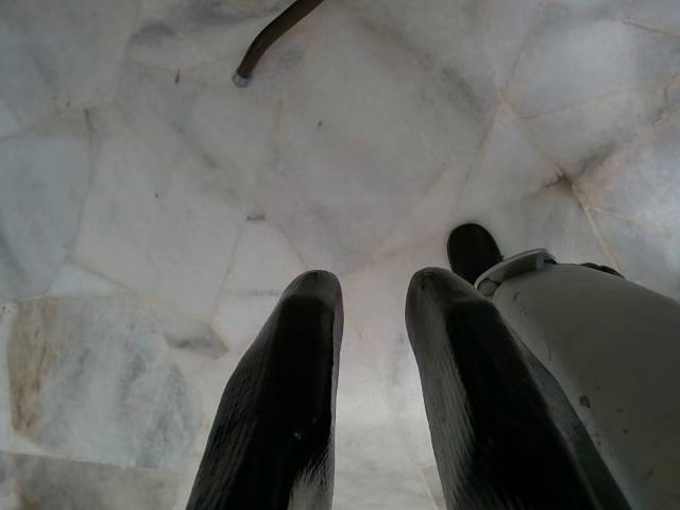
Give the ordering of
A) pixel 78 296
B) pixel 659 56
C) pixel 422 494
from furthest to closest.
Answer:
pixel 78 296 > pixel 422 494 > pixel 659 56

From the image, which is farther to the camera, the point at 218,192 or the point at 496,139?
the point at 218,192

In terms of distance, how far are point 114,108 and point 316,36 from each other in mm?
415

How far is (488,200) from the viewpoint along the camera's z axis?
2.083 feet

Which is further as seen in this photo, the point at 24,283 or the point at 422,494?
the point at 24,283

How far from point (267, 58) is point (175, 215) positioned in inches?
12.29

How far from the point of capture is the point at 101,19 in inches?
32.19

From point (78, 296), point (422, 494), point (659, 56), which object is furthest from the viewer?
point (78, 296)

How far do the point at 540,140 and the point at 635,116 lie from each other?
0.126m

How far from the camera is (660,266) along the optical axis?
1.927 feet

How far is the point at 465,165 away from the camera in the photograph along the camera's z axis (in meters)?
0.640

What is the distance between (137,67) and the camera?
2.585 feet

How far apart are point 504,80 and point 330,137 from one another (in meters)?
0.270

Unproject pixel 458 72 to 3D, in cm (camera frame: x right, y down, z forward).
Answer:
(17.2, -27.0, 63.7)

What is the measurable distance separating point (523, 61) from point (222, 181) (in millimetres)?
506

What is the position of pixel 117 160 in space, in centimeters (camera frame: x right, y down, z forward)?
(-42.5, -17.6, 80.7)

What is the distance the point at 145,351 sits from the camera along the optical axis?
799 millimetres

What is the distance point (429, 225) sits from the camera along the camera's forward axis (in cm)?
65.6

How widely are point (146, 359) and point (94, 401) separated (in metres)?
0.155

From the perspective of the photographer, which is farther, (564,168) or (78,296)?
(78,296)

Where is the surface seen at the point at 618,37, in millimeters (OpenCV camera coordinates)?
(380, -298, 587)

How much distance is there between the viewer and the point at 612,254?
60.1cm

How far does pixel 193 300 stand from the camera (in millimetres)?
766
